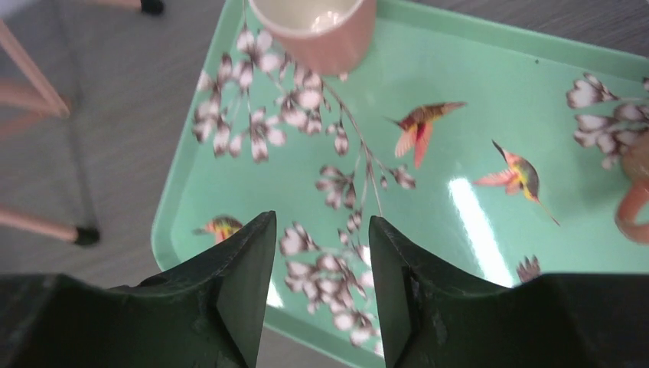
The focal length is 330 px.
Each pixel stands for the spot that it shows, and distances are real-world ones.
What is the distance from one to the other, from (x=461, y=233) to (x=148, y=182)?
311mm

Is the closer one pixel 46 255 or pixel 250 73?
pixel 250 73

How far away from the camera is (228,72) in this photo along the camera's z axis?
324mm

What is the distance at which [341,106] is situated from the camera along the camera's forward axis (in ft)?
0.986

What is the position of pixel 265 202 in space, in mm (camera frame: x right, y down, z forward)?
(-57, 17, 314)

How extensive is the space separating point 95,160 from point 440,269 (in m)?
0.397

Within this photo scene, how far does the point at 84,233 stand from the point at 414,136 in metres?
0.344

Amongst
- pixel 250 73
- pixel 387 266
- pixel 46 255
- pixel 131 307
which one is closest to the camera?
pixel 131 307

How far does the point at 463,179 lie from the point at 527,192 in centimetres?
5.1

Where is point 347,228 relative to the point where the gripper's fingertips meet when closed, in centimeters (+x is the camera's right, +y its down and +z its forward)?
(2.2, 2.2, 14.8)

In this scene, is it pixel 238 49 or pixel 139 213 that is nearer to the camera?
pixel 238 49

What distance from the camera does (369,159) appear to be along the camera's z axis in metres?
0.295

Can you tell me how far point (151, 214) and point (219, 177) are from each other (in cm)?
8.9

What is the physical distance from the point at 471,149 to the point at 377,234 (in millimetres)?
192

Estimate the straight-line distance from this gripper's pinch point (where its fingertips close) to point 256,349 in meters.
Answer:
0.058

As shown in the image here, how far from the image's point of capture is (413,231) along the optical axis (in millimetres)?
286

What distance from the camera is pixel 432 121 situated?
0.284 m

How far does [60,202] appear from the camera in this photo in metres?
0.368

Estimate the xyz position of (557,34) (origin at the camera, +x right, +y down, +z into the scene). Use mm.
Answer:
(190, -123, 269)

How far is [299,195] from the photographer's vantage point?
30.7 cm

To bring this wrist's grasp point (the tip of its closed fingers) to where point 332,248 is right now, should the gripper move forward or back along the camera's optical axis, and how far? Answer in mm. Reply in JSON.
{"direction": "forward", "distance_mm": 150}

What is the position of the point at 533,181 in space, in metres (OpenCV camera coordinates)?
(0.169, -0.003, 0.268)

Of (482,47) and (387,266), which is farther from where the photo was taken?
(482,47)

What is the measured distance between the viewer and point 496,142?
274 mm

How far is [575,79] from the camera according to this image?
263mm

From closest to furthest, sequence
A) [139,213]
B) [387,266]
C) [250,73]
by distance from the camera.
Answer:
[387,266], [250,73], [139,213]

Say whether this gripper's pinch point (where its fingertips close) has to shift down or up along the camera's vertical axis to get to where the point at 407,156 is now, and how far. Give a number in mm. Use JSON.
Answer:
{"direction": "up", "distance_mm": 41}
